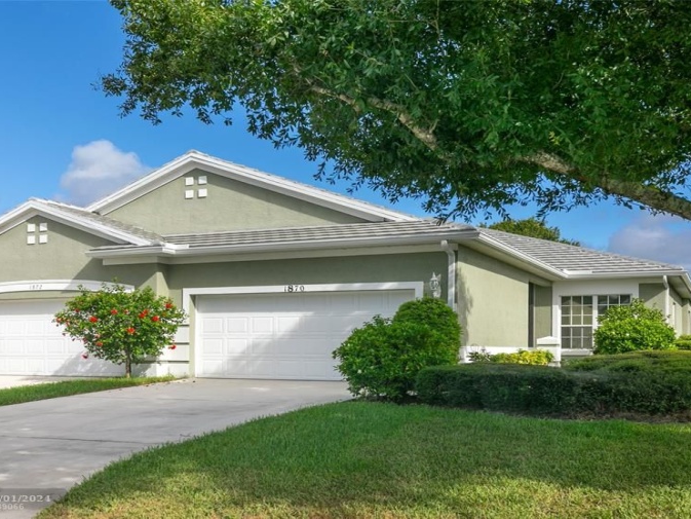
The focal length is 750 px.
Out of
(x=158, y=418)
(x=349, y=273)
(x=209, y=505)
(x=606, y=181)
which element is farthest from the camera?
(x=349, y=273)

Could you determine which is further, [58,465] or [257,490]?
[58,465]

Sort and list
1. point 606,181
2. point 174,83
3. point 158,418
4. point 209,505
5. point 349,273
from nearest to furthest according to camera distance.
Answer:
point 209,505 < point 606,181 < point 174,83 < point 158,418 < point 349,273

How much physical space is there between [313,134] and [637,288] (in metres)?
15.0

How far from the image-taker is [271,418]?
31.4ft

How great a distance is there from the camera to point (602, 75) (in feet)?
22.5

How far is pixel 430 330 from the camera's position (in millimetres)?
12033

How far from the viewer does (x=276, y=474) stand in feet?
21.5

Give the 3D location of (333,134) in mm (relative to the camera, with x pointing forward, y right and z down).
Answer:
(8492, -140, -1415)

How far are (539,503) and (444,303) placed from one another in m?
8.98

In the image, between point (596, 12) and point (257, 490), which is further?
point (596, 12)

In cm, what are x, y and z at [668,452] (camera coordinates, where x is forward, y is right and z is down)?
(724, 308, 184)

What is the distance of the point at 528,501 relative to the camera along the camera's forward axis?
227 inches

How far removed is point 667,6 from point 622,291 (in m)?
15.3

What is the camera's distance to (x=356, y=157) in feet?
29.0

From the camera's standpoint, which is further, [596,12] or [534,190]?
[534,190]

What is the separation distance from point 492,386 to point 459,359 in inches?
224

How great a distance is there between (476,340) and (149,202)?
9.29m

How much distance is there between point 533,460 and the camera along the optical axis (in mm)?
6927

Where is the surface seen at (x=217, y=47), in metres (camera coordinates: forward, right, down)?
(7.81, -1.34, -2.21)

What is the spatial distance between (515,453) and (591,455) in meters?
0.69

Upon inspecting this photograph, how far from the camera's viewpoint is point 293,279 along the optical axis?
16.6m

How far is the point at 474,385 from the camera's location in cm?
1020
